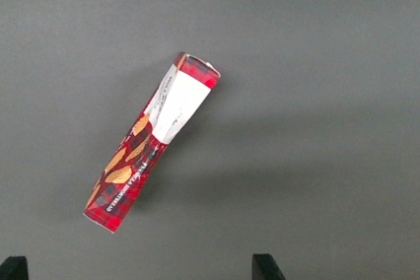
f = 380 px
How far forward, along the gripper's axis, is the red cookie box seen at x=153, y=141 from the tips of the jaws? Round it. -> Only counting the approach direction, the red cookie box seen at x=153, y=141 is forward of the fingertip plane by 10 inches.
